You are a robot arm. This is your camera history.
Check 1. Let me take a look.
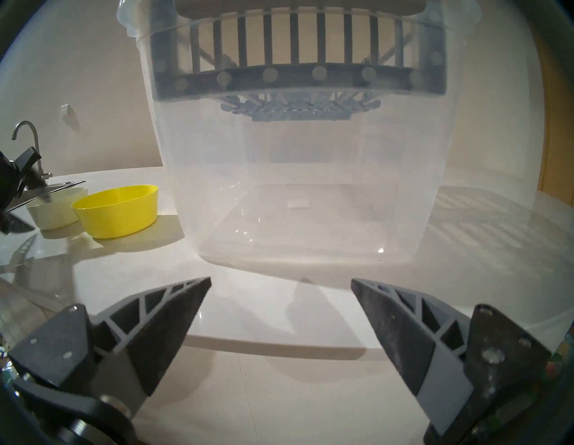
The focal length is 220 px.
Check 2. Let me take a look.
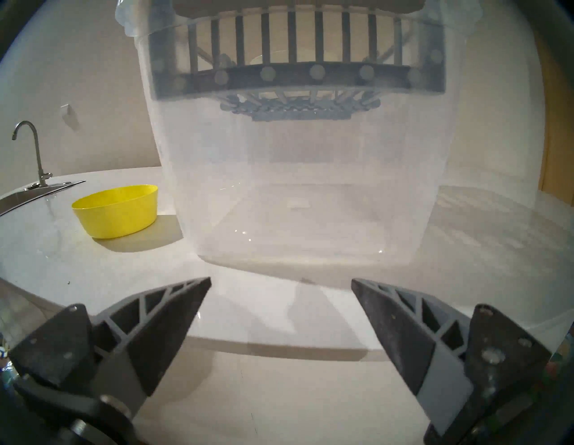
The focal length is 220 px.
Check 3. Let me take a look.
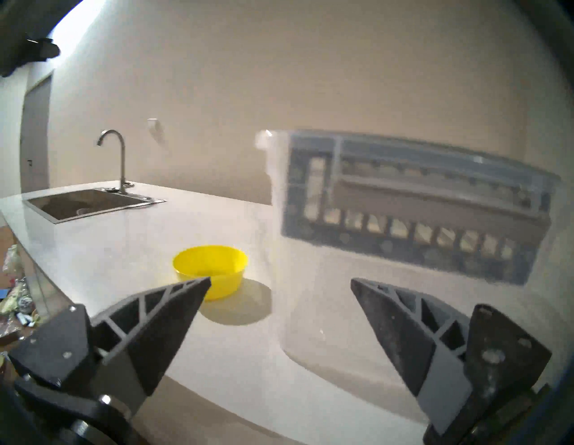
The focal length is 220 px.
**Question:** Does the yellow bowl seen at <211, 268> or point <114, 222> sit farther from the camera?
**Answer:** point <114, 222>

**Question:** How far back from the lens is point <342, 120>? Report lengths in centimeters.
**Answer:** approx. 108.1 centimeters

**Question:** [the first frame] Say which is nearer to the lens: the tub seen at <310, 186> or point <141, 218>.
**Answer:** the tub seen at <310, 186>

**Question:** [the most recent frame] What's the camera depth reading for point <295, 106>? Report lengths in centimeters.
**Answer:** approx. 112.8 centimeters

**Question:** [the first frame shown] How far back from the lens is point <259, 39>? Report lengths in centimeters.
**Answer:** approx. 12.8 centimeters

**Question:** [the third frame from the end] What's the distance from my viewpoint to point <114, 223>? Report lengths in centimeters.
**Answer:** approx. 24.3 centimeters

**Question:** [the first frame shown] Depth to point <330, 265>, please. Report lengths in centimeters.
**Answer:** approx. 20.1 centimeters

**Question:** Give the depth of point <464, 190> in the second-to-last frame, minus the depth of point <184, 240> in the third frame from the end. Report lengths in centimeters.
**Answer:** 21.4 centimeters

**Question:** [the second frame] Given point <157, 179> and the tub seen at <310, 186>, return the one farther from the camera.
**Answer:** point <157, 179>

